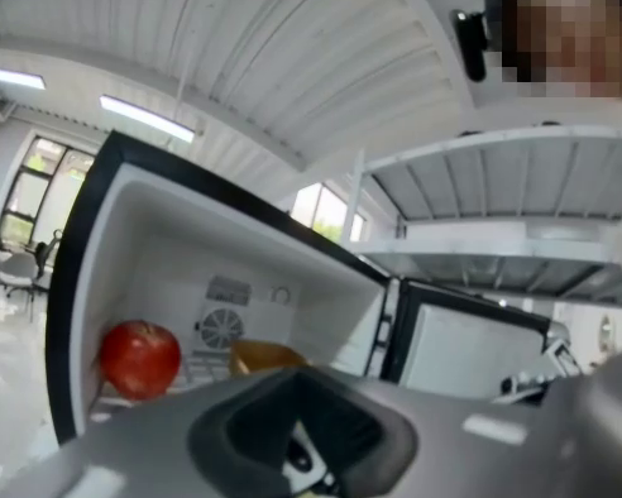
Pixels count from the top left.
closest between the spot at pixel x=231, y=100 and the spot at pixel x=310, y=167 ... spot at pixel x=231, y=100
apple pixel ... x=140, y=359
